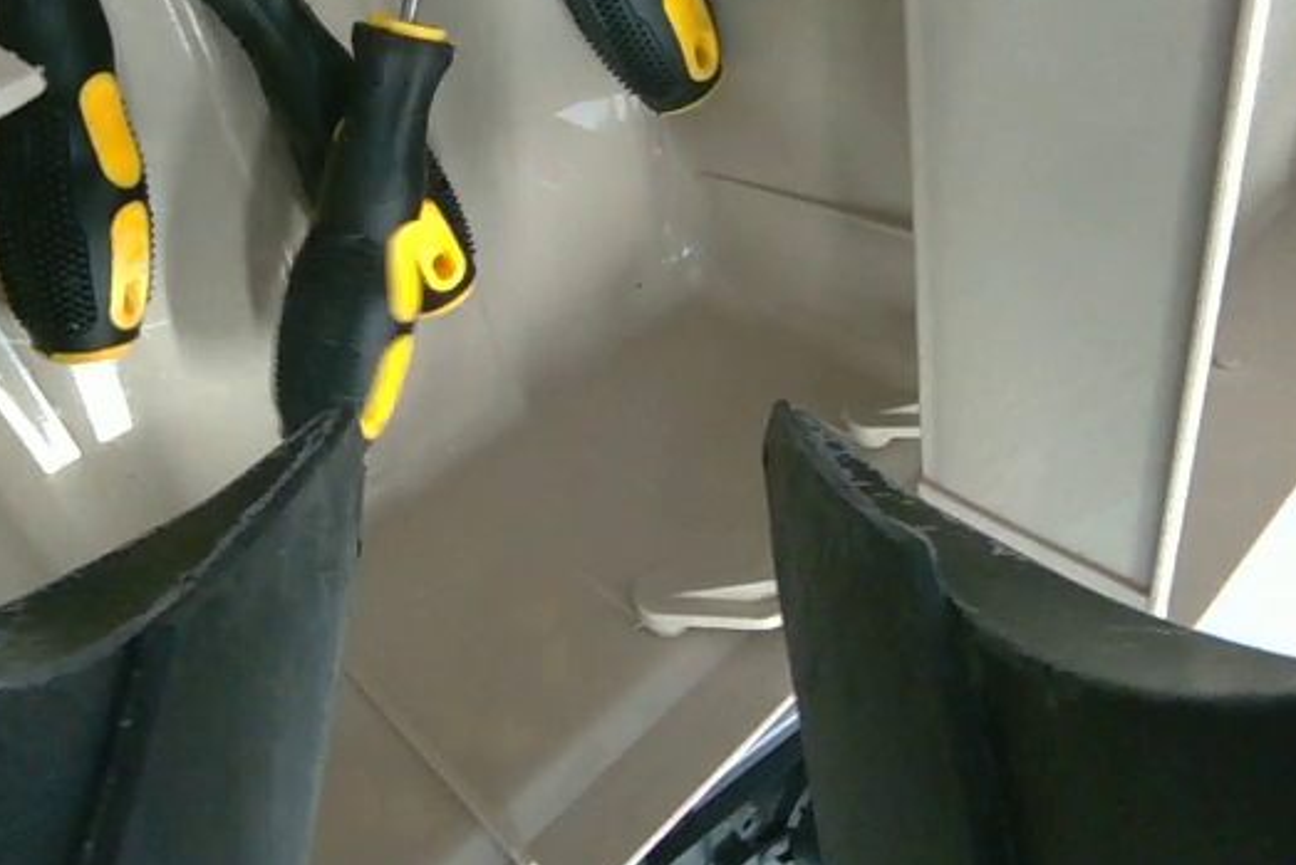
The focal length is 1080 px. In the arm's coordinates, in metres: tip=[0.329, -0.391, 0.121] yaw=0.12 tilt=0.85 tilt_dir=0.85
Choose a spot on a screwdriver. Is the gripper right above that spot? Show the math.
Screwdriver: at (70, 219)
Where the gripper would land: (362, 326)
Offset right in the image ≈ -0.039 m
Offset up in the image ≈ 0.021 m
Image right, in the arm's axes = (cos(yaw), sin(yaw)) = (cos(0.12), sin(0.12)) = (0.993, 0.120)
Image up, in the arm's axes = (-sin(yaw), cos(yaw)) = (-0.120, 0.993)
Move = offset right * image right + offset up * image up = -0.039 * (0.993, 0.120) + 0.021 * (-0.120, 0.993) = (-0.041, 0.016) m
Target = tip + move = (0.329, -0.391) + (-0.041, 0.016) = (0.288, -0.375) m
Length of the move = sqrt((-0.041)^2 + 0.016^2) = 0.044 m
Lined up (within 0.02 m)? 0.044 >= 0.02, so no
